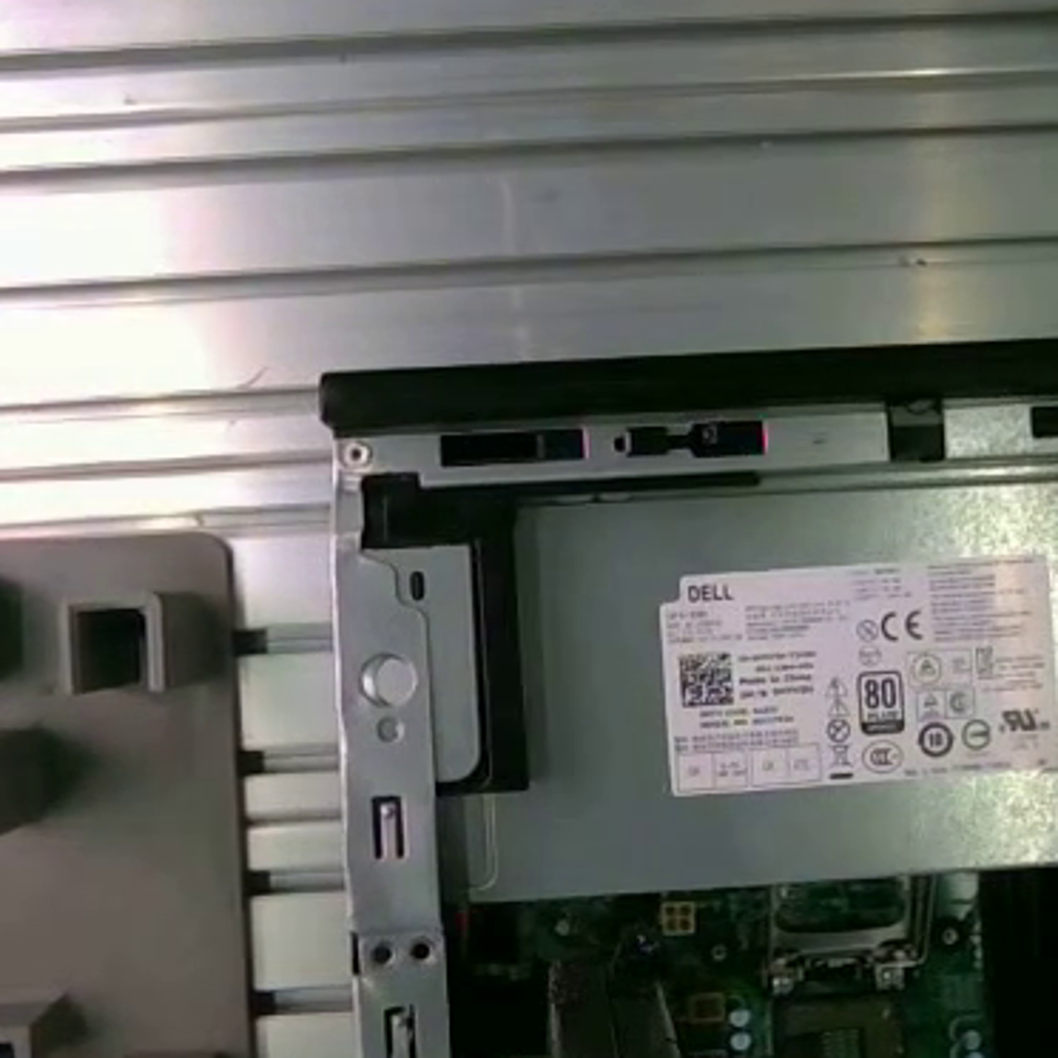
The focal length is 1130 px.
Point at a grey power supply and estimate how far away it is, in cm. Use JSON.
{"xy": [797, 692], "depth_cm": 22.0}
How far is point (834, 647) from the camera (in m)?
0.220
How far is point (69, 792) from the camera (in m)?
0.368
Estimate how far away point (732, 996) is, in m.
0.355
